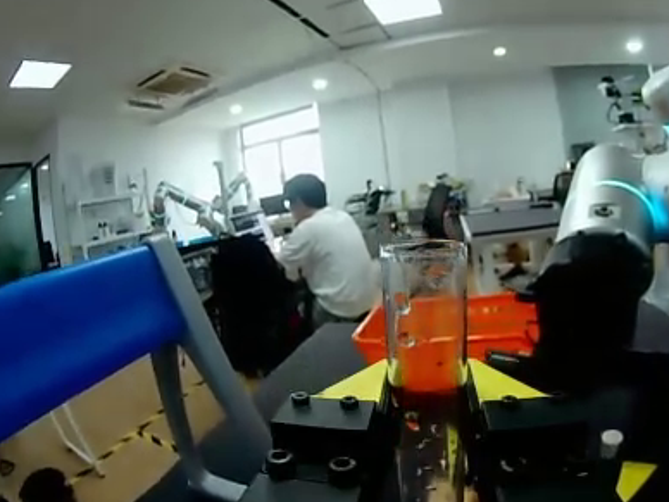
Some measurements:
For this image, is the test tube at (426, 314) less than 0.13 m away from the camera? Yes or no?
Yes
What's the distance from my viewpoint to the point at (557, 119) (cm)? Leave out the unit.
420.0
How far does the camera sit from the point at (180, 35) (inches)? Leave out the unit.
103.4
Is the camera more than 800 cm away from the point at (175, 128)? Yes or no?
No
